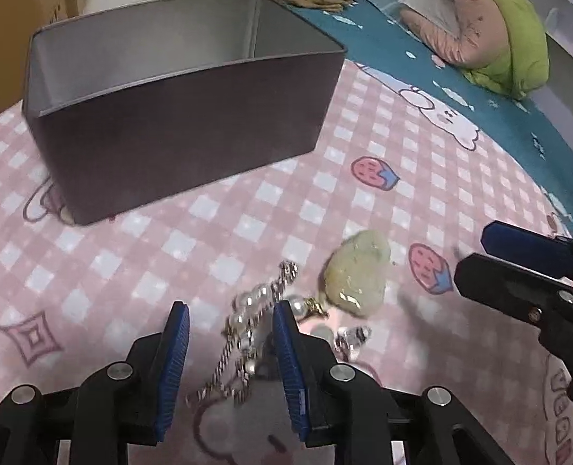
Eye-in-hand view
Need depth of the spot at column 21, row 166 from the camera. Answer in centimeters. It's roughly 14.2 centimeters from the lens.
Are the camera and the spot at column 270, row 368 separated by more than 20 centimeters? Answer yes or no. No.
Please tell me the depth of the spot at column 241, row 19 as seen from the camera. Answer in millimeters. It's about 183 millimeters away.
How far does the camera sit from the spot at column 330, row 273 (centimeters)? 14.2 centimeters or so.
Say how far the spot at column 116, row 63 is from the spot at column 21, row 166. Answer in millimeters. Straight line: 85 millimeters.
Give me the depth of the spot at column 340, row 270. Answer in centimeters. Roughly 14.2 centimeters.
